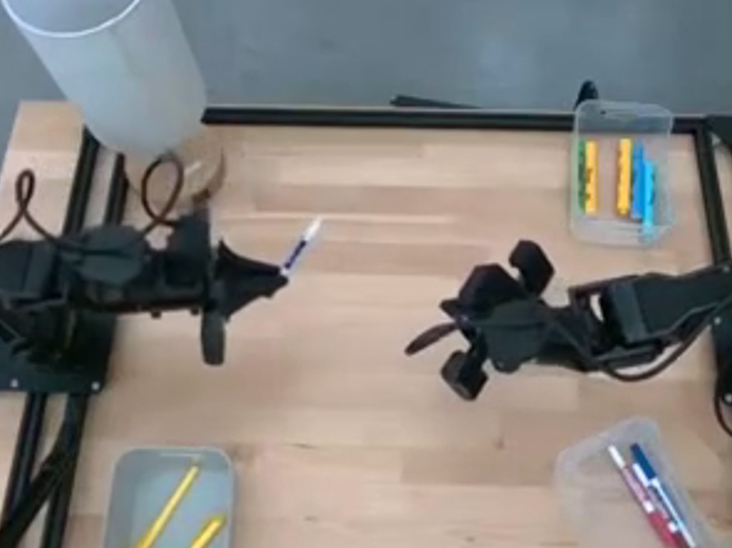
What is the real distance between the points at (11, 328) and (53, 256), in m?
0.159
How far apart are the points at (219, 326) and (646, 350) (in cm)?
41.4
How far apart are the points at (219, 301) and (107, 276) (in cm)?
13.1
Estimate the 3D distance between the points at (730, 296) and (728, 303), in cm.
0.7
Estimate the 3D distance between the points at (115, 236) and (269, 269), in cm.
18.3
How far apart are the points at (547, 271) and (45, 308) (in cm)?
53.0
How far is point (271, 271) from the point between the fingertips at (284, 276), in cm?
1.6
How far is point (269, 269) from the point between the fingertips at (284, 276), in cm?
2.0
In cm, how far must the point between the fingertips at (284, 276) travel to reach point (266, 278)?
2.5
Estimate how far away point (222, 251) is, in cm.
86.4
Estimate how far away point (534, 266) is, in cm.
87.4
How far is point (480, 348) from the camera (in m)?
0.851
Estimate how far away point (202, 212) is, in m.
0.874
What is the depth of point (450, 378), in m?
0.820
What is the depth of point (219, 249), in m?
0.870
